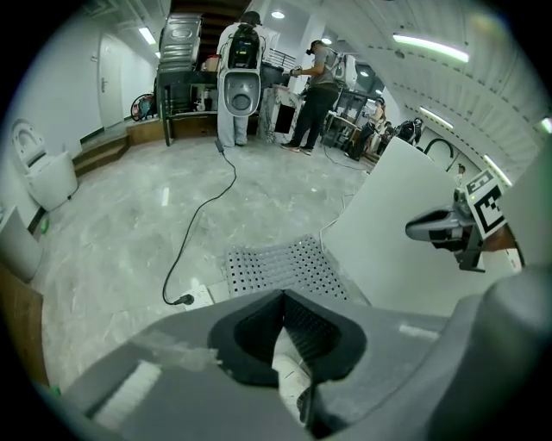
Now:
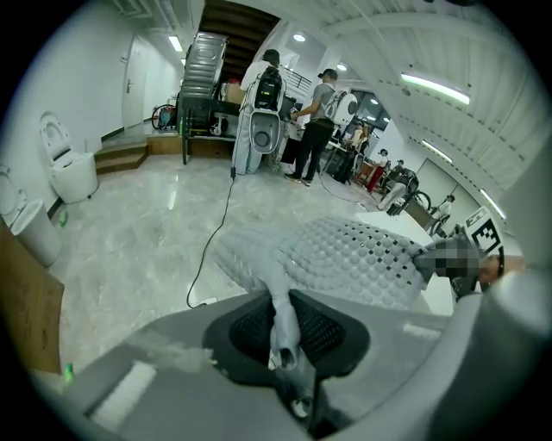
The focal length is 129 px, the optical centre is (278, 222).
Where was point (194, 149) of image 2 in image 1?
[178, 131]
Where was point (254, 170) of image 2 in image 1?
[244, 141]
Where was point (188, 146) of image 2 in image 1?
[171, 128]
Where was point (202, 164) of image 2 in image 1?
[187, 143]
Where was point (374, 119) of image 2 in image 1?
[366, 91]
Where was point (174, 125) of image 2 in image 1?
[155, 113]
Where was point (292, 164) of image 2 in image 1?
[288, 134]
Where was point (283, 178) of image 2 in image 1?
[279, 148]
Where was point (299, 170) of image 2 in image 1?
[298, 139]
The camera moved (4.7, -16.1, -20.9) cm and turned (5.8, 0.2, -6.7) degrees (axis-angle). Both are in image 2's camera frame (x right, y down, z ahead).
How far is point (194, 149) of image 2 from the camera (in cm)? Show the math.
Same point in image 1: (178, 131)
Lens distortion: too large to triangulate
Depth ≈ 167.7 cm
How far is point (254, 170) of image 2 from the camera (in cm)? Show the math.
Same point in image 1: (244, 141)
Lens distortion: too large to triangulate
Depth ≈ 171.7 cm
